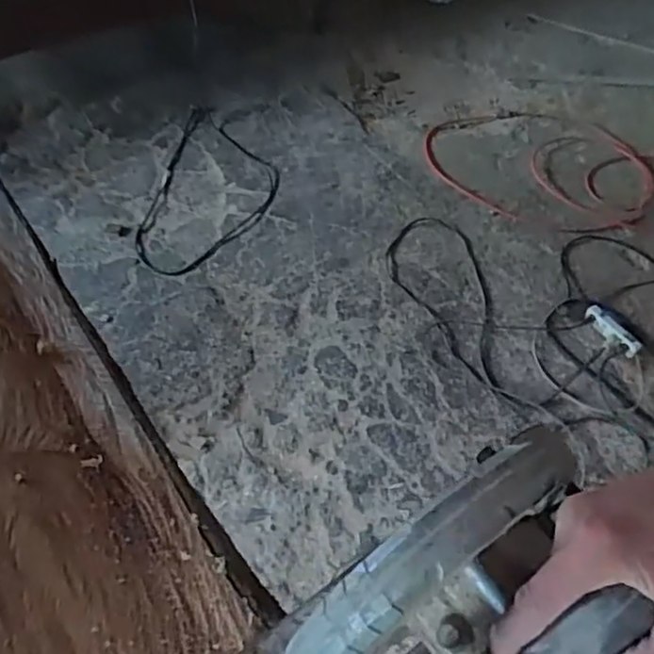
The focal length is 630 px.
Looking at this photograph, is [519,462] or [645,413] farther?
[645,413]

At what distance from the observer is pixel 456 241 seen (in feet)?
5.215

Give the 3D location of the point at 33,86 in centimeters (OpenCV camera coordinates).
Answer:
(-83.9, -68.8, 179.1)

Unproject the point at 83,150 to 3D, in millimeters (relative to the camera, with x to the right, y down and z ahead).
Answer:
(-673, -488, 1731)

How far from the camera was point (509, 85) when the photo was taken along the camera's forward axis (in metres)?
1.979

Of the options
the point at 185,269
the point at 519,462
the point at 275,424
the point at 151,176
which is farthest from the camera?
the point at 151,176

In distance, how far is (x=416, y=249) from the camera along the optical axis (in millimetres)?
1573

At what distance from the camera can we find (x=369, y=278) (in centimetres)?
152.4

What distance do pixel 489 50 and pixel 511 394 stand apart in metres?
1.278

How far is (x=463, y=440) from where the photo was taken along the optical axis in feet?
4.223

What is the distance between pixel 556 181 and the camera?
1.743 m

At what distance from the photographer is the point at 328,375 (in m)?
1.382

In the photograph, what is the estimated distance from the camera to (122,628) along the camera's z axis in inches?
17.51

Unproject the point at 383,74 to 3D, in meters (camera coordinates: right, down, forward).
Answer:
(0.177, -0.797, 1.984)

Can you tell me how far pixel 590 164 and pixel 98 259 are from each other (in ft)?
4.460

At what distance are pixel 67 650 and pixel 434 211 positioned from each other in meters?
1.406

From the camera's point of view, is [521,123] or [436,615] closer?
[436,615]

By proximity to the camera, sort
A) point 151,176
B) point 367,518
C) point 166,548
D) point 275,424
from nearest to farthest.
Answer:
point 166,548 < point 367,518 < point 275,424 < point 151,176

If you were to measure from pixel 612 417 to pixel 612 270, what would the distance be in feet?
1.390

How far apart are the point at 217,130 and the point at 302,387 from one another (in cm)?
82.0

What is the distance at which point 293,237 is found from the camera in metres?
1.589

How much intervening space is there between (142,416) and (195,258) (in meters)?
1.045

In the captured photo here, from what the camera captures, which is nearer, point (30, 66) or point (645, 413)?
point (645, 413)
